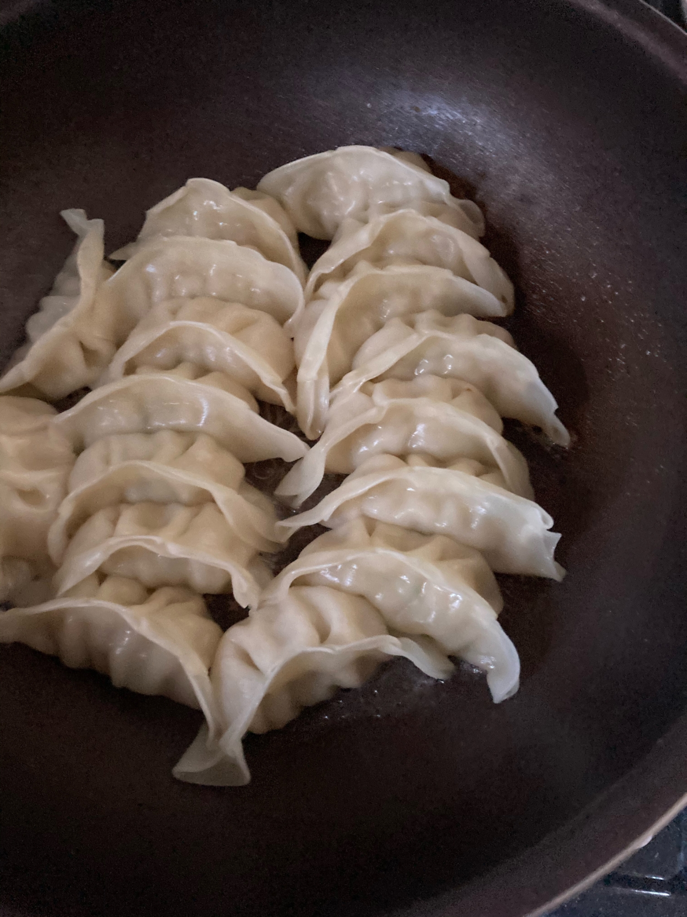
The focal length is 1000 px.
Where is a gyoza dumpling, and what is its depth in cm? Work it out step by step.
Pixel: (444, 510)
Edges: (276, 523), (557, 534)
Span in pixels = sqrt((557 - 276)^2 + (534 - 523)^2) = 281 px
Real span ≈ 8.6 cm
Depth = focal length * real span / span in pixels = 1000 * 8.6 / 281 = 30.6 cm
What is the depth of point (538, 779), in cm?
28.1
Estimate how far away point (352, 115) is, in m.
0.360
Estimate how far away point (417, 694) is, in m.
0.306
